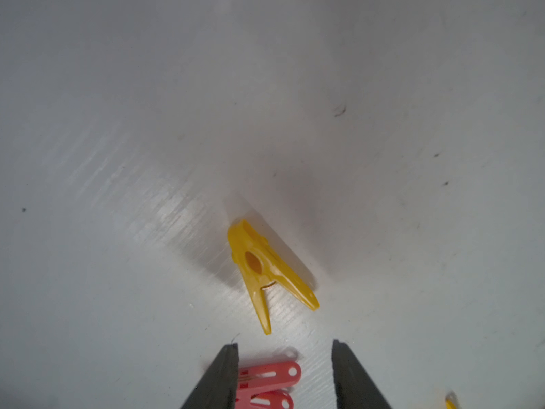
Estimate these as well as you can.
Query: Pixel (191,188) and the red clothespin at (266,382): which of them is farther from the lens? Reply in plain English.
Result: the red clothespin at (266,382)
Query: Tell me the distance between the camera and pixel (385,60). (in cm) A rough figure will do. Reply in plain English.
Result: Around 9 cm.
Query: How far does pixel (424,292) lie from the point of view of this shot? (in cm) A rough figure will do. Reply in plain English.
Result: Close to 14 cm.
Query: Does pixel (458,111) fall at a range of less than 17 cm from the camera?
Result: yes
Query: Distance between pixel (424,292) and the red clothespin at (266,382) please
(in cm) A rough figure will do. Reply in plain English.
Result: Estimated: 10 cm.
